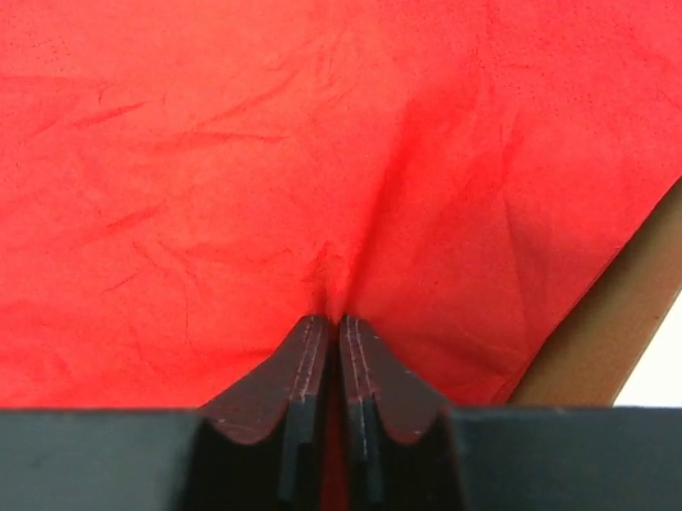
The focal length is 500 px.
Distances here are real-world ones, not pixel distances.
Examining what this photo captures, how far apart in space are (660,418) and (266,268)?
0.112 metres

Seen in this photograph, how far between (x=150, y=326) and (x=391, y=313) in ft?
0.216

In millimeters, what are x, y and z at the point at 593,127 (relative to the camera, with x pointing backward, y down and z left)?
(-140, -36, -70)

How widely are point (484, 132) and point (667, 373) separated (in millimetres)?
101

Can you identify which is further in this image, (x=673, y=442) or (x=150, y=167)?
(x=150, y=167)

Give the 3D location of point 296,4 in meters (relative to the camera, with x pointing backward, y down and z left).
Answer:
(-0.145, -0.073, 0.013)

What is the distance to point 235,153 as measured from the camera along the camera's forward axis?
0.142m

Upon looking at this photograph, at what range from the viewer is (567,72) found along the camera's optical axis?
141 mm

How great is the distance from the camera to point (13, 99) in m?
0.142

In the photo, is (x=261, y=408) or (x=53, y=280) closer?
(x=261, y=408)

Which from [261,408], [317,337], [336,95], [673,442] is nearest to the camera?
[673,442]

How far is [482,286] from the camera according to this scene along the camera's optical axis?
14.0 centimetres

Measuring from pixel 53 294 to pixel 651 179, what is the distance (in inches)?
6.62

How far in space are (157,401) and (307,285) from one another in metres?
0.052

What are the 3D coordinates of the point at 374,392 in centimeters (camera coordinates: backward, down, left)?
(-8.6, 2.3, -0.6)

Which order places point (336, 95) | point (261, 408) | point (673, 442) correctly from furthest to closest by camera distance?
point (336, 95) > point (261, 408) > point (673, 442)

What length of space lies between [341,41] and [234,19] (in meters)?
0.032

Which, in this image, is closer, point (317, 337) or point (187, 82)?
point (317, 337)

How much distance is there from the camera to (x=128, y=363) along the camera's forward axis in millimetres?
136

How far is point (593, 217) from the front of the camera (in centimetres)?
13.9

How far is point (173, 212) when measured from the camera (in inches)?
5.53

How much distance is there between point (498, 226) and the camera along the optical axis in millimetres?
141

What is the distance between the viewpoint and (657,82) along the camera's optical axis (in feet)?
0.463
